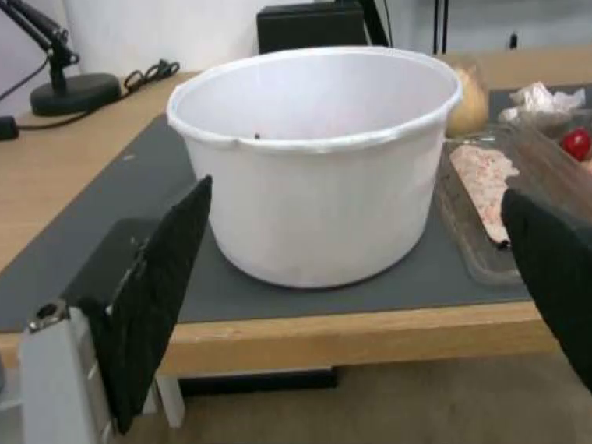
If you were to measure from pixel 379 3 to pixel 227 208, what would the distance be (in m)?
2.848

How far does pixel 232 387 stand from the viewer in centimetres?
121.0

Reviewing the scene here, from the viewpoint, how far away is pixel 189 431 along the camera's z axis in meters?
1.149

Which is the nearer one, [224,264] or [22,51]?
[224,264]

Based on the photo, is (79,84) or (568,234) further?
(79,84)

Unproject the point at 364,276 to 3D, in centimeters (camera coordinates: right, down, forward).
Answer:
(4.8, 2.8, 26.5)

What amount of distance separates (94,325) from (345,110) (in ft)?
1.123

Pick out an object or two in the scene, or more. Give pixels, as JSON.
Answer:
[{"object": "clear hinged tray", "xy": [575, 185]}]

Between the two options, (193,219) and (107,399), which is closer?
(107,399)

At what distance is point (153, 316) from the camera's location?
9.2 cm

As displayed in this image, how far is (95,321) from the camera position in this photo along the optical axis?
0.075m

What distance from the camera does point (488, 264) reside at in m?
0.266

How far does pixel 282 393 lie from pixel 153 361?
115.4cm

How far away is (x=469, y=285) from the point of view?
0.839 ft

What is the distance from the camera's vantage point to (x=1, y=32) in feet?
2.629

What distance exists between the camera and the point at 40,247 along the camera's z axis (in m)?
0.336

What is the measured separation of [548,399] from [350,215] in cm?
112.6

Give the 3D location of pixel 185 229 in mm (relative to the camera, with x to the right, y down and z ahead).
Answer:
(-30, 1, 106)
